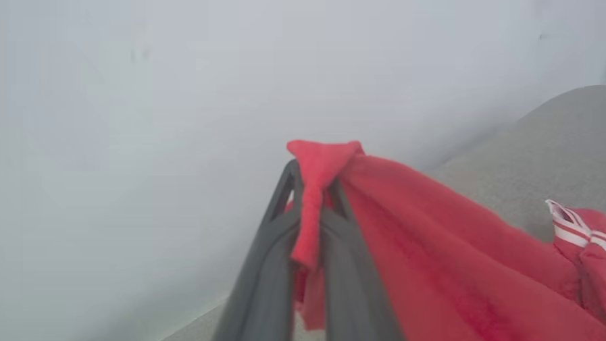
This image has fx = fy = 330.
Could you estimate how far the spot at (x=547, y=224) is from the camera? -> roughly 36.2 cm
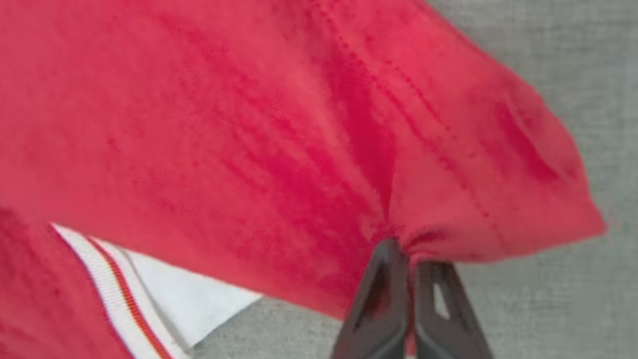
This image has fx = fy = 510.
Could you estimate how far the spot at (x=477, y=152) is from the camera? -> roughly 12.9 cm
